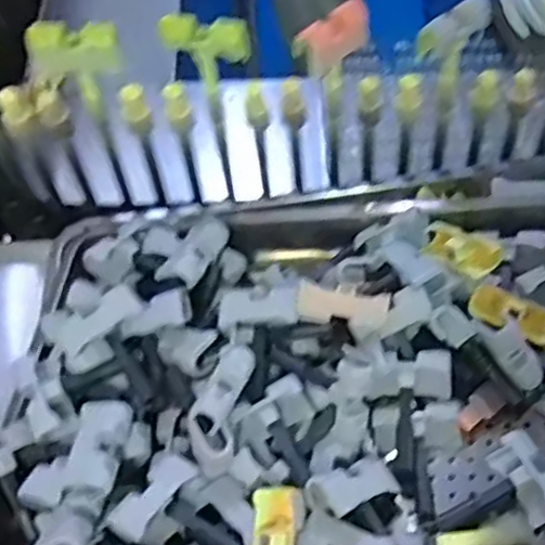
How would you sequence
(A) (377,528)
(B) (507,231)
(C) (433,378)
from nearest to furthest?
(A) (377,528)
(C) (433,378)
(B) (507,231)

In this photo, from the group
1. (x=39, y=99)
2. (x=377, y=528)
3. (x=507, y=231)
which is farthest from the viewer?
(x=39, y=99)

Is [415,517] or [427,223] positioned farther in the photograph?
[427,223]

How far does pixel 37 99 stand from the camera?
0.765 meters

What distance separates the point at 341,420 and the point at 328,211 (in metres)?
0.303

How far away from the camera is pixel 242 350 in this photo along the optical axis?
624mm

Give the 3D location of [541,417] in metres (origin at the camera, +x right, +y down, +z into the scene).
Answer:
(0.230, 0.123, 0.600)

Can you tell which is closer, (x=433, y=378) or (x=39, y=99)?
(x=433, y=378)

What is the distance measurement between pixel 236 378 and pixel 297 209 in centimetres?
29.4

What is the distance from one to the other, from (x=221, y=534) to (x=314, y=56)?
1.407 ft

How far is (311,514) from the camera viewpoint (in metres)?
0.549

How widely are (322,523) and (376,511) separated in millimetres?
44

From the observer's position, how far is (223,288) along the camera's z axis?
751mm

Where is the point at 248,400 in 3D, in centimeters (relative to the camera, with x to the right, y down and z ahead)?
(-2.0, 10.7, 61.5)

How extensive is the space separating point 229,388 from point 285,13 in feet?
4.566

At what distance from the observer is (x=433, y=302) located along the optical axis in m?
0.653

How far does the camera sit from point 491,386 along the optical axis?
0.608m

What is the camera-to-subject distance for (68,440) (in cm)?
62.5

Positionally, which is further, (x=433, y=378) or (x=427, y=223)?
(x=427, y=223)

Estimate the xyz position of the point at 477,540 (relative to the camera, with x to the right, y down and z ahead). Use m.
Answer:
(0.156, 0.205, 0.533)

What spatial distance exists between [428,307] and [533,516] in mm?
196

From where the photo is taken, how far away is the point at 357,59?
984 millimetres

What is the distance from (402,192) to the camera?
0.814 m
